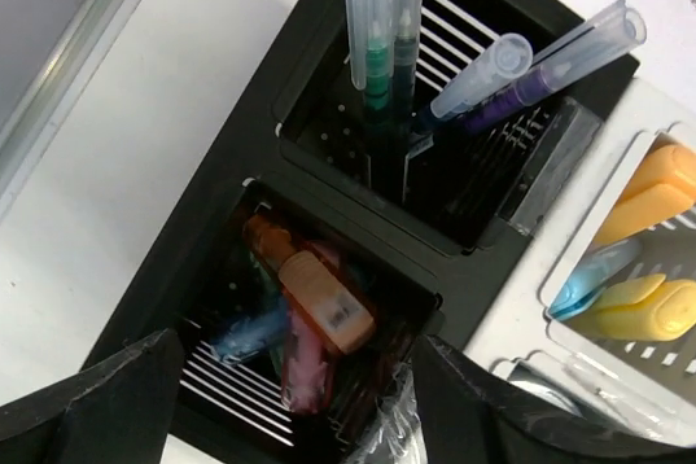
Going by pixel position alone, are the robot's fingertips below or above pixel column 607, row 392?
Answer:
The robot's fingertips appear above pixel column 607, row 392 in the photo.
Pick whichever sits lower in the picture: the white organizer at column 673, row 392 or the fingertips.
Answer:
In the picture, the white organizer at column 673, row 392 appears lower than the fingertips.
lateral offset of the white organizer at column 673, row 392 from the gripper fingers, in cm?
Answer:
13.5 cm right to line up with the white organizer at column 673, row 392.
